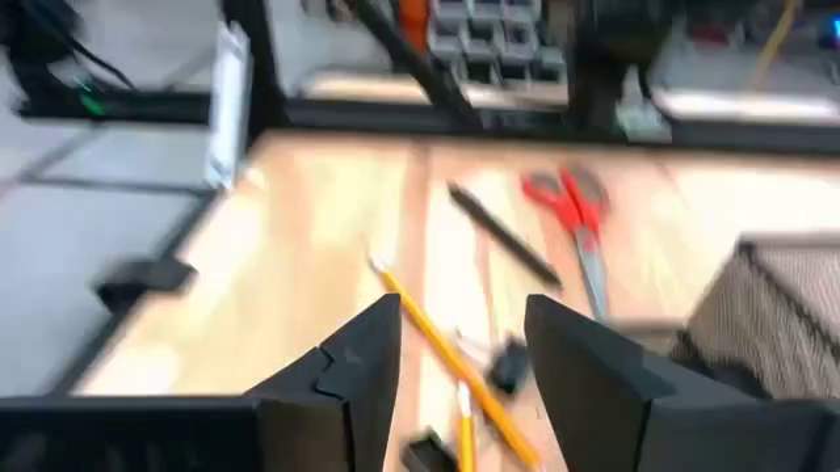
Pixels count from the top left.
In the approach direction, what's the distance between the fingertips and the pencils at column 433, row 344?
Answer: 11.9 centimeters.
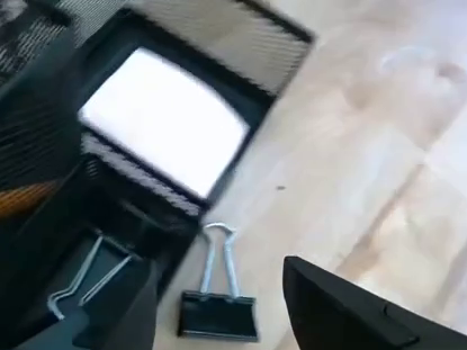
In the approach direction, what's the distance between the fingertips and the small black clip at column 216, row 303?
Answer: 4.3 centimeters.
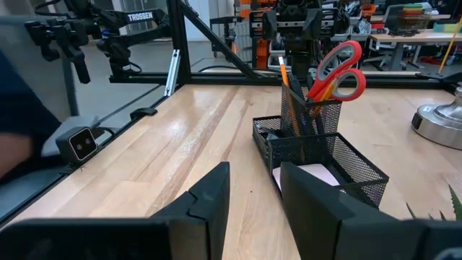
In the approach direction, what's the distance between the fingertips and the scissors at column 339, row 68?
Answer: 20.0 centimeters.
